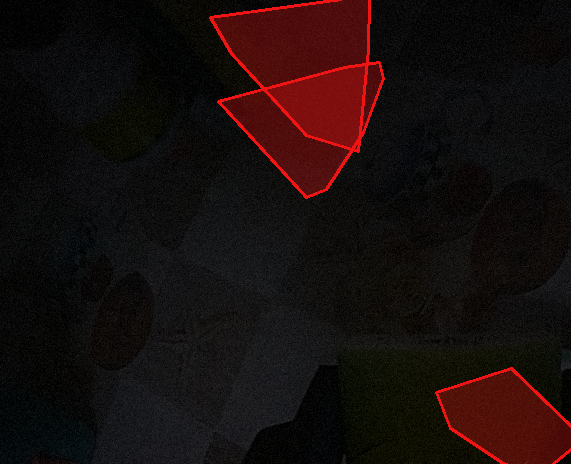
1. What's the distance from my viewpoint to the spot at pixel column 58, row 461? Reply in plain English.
The distance between the lens and the spot at pixel column 58, row 461 is 9.0 inches.
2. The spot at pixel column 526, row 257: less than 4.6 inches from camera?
no
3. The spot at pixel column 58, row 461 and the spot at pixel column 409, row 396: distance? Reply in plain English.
Measured point to point, the spot at pixel column 58, row 461 and the spot at pixel column 409, row 396 are 8.1 inches apart.
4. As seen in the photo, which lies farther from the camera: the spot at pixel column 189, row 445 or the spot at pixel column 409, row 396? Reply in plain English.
Of the spot at pixel column 189, row 445 and the spot at pixel column 409, row 396, the more remote from the camera is the spot at pixel column 189, row 445.
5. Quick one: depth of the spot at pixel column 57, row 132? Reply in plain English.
From the viewpoint of this photo, the spot at pixel column 57, row 132 is 14.1 inches away.
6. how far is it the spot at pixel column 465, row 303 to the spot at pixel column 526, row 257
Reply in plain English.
A string stretched from the spot at pixel column 465, row 303 to the spot at pixel column 526, row 257 would measure 1.3 inches.
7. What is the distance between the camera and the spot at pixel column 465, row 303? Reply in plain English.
The spot at pixel column 465, row 303 has a depth from the camera of 8.4 inches.
